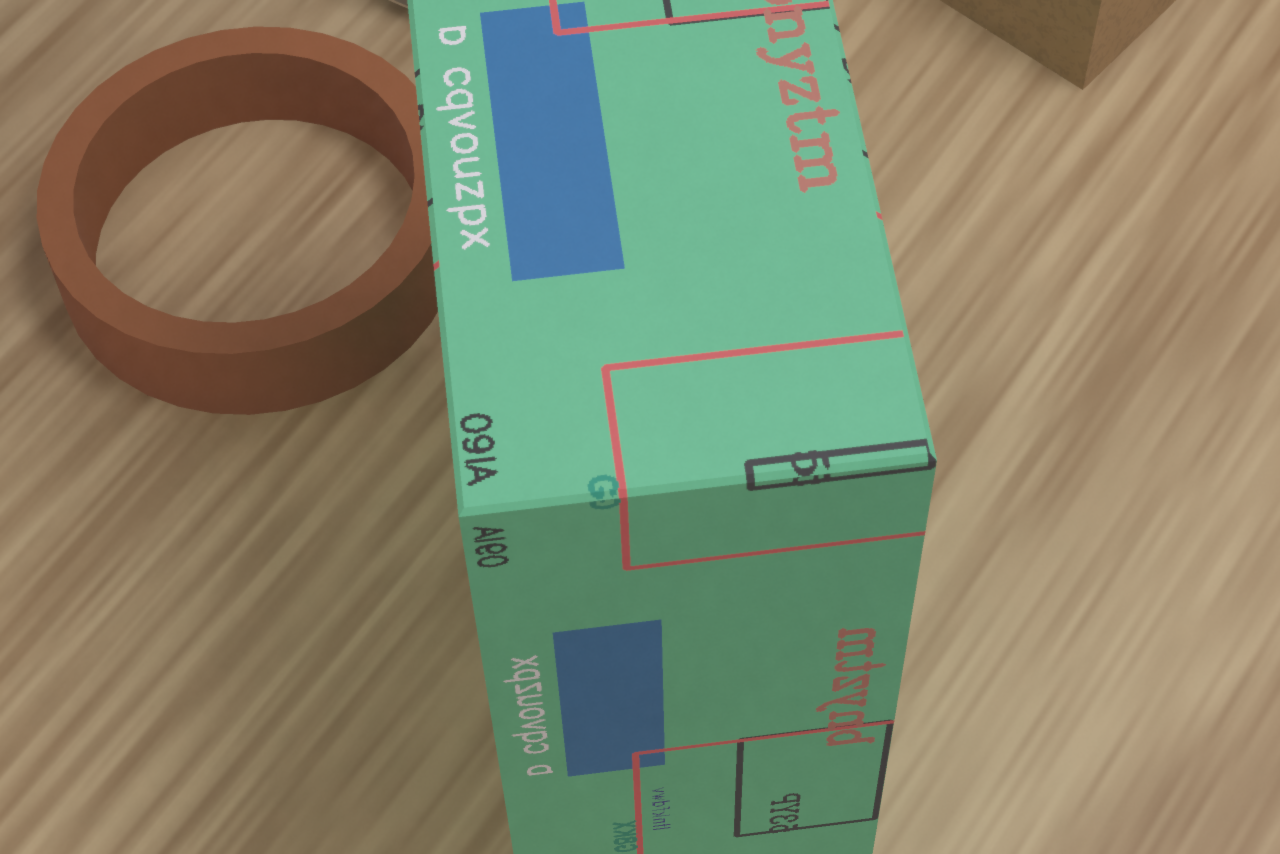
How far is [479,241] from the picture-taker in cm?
31.9

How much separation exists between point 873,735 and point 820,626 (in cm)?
4.0

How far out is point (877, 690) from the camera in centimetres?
35.4

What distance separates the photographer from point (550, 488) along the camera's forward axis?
298 millimetres

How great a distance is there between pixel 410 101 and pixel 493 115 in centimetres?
22.1

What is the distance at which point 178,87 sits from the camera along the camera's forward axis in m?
0.558

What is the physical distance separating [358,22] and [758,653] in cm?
29.8

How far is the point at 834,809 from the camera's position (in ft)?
1.279

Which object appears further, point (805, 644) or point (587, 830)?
point (587, 830)

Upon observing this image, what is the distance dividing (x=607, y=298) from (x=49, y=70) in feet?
1.029

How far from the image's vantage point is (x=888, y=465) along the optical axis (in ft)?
0.985

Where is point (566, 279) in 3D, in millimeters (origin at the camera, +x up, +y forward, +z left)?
(19, 316, 10)

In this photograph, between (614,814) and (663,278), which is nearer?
(663,278)

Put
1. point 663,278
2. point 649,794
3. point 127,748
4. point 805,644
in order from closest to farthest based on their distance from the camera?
1. point 663,278
2. point 805,644
3. point 649,794
4. point 127,748

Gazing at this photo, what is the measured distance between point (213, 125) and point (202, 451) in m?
0.091

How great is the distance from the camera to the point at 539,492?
29.8 centimetres

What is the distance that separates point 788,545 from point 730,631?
0.023m

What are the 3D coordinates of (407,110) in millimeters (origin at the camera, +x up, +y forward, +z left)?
(72, 546, 53)

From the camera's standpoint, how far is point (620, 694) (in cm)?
34.5

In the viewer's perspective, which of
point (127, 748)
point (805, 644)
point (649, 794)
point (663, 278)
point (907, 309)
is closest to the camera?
point (663, 278)

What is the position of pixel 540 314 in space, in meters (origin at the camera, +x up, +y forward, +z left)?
(0.015, 0.313, 0.013)

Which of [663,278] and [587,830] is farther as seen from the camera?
[587,830]

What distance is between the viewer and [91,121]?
0.546m
